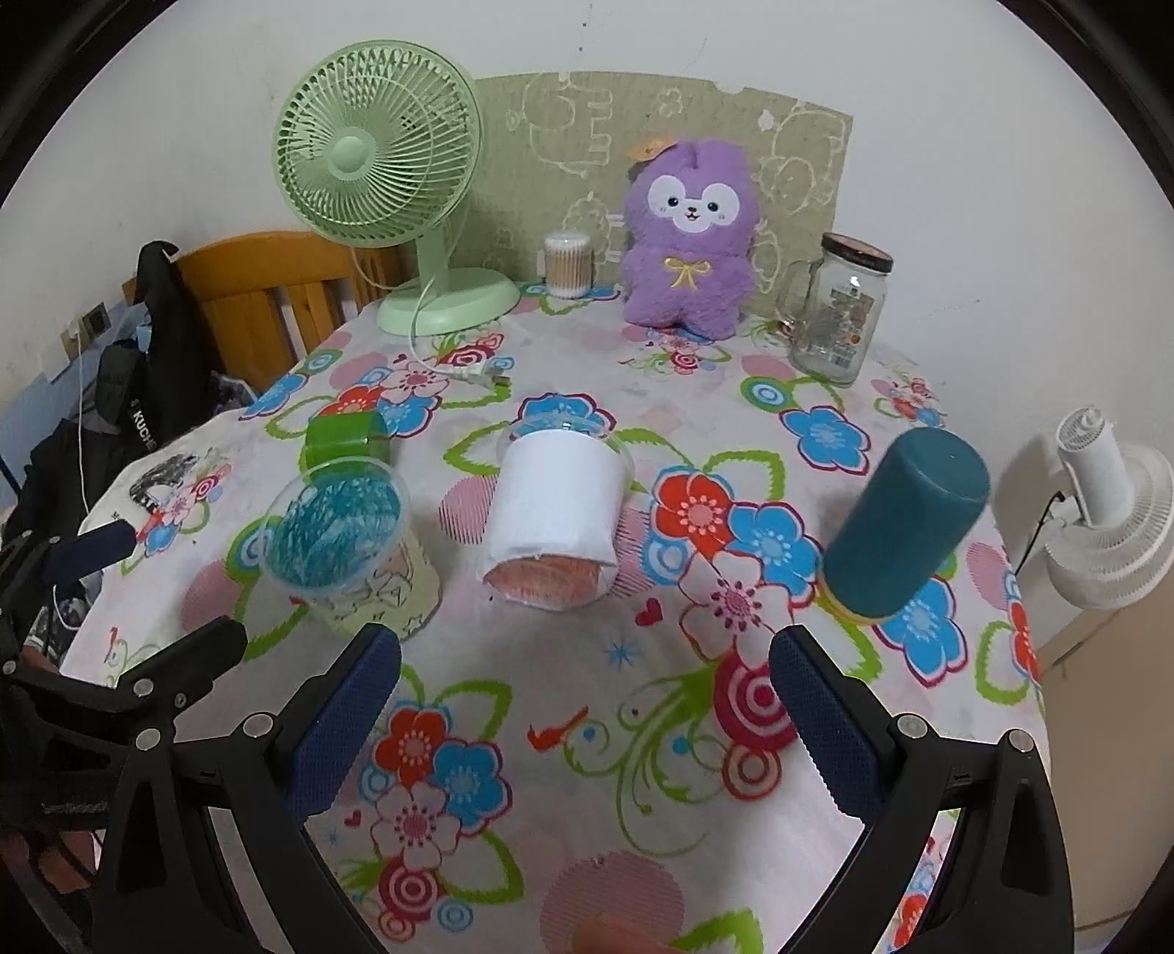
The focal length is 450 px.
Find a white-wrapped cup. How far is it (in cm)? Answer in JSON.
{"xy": [548, 548], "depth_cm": 18.6}
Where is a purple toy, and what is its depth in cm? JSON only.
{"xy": [690, 210], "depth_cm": 36.3}
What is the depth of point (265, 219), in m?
0.502
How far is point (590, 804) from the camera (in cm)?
16.0
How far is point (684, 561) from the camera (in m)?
0.248
